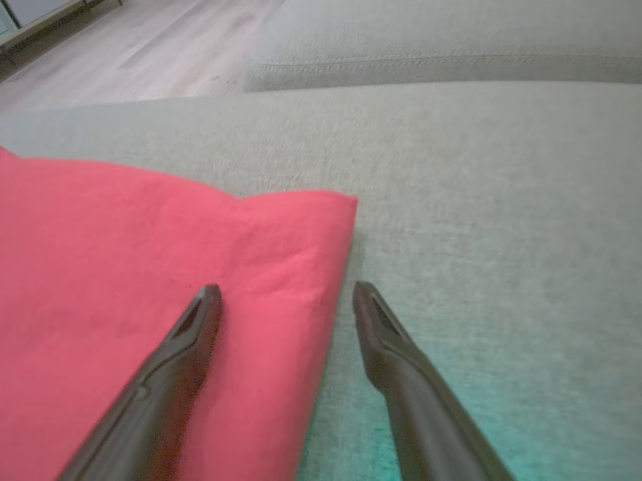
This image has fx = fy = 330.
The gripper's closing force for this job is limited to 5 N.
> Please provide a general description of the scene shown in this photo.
A piece of red fabric lies on a grey upholstered surface, with the two dark fingers of a gripper reaching in from the bottom of the view. A teal tint colours the lower right of the surface, and a pale wood-look floor is visible at the upper left.
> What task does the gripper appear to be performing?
Grasping or handling the red fabric.
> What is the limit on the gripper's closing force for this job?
The closing force is limited to 5 N.
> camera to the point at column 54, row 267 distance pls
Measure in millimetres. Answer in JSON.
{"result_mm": 114}
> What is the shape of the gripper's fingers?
The fingers are long and narrow, with rounded tips.
